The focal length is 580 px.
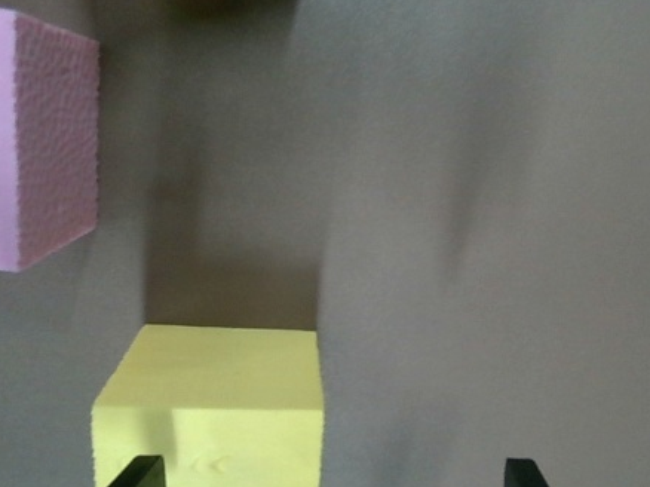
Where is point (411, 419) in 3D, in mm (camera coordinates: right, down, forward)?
(35, 71, 227)

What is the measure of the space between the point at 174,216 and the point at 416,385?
0.365 feet

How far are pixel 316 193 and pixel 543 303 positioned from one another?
99 mm

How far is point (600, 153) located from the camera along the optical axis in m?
0.208

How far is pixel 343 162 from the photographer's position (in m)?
0.203

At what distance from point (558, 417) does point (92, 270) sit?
0.627ft

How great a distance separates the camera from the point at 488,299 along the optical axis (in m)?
0.218

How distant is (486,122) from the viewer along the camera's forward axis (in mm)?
203

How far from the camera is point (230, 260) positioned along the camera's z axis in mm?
208

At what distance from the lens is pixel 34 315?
0.684 ft

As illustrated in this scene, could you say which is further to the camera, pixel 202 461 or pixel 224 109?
pixel 224 109

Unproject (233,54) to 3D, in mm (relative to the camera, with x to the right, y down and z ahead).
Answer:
(-29, -62, 194)

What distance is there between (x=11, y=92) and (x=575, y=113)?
0.175 meters

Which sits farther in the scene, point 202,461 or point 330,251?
point 330,251

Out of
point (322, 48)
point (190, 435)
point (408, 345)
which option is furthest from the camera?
point (408, 345)

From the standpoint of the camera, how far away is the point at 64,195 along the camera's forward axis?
17.2cm

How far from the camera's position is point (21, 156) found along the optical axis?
0.467 ft

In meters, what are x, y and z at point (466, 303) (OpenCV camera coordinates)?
(0.055, 0.023, 0.217)

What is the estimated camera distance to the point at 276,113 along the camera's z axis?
0.199m

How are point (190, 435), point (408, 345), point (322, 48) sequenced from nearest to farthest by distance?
point (190, 435), point (322, 48), point (408, 345)

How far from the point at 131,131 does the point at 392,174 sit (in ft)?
0.292

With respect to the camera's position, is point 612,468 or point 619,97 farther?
point 612,468

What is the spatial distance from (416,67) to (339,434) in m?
0.141
